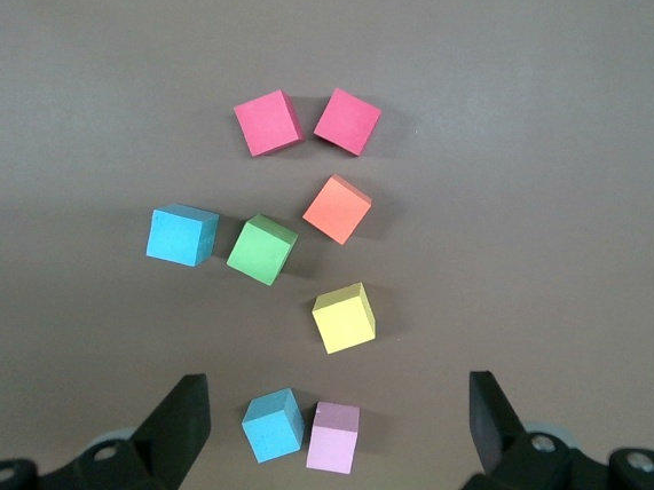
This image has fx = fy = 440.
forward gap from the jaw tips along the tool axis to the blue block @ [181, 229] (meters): 0.370
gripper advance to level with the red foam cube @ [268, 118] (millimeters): 365
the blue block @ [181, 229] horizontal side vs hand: left
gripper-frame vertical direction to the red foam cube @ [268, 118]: up
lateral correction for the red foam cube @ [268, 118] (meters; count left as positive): 0.102
